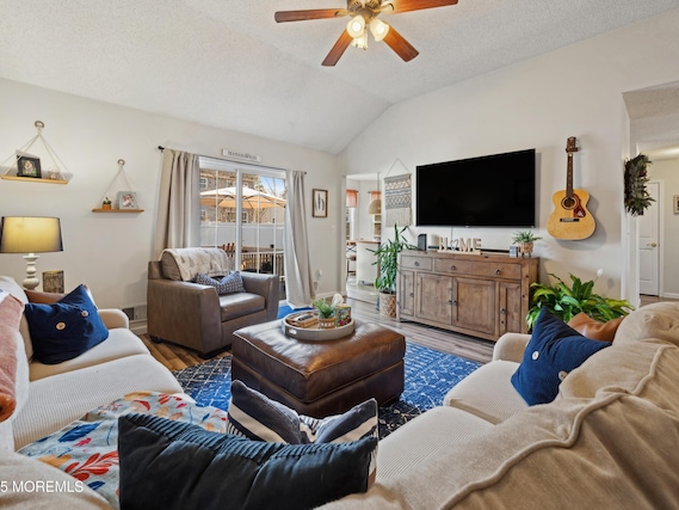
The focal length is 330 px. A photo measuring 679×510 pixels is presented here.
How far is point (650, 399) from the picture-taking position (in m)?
0.59

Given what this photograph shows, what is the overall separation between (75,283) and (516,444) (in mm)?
4017

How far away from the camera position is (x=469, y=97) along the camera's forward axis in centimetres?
384

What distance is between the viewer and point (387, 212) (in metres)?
4.83

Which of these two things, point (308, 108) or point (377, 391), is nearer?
point (377, 391)

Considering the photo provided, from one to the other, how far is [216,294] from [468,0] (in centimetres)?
321

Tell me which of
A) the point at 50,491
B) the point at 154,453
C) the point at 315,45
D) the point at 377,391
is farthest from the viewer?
the point at 315,45

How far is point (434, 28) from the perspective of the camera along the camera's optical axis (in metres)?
2.95

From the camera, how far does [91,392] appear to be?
4.72ft

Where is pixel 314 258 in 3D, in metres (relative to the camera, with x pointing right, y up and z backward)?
(-0.40, -0.06, -5.37)

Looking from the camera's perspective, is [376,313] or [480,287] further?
[376,313]

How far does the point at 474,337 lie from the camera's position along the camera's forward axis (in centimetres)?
352

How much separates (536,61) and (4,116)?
16.5 ft

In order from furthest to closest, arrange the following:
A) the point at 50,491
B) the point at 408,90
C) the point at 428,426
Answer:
1. the point at 408,90
2. the point at 428,426
3. the point at 50,491

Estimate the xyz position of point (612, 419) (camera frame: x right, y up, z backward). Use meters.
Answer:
(0.40, -0.24, -0.47)

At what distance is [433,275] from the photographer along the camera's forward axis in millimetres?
3756

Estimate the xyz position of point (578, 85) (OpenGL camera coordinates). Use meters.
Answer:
(2.31, 1.64, -3.11)

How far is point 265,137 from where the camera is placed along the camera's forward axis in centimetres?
465

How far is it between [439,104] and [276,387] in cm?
386

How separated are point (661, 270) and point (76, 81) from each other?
26.8 feet

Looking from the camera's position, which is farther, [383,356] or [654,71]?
[654,71]

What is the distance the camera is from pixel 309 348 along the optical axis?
1.95m

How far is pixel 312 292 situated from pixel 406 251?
1803 mm
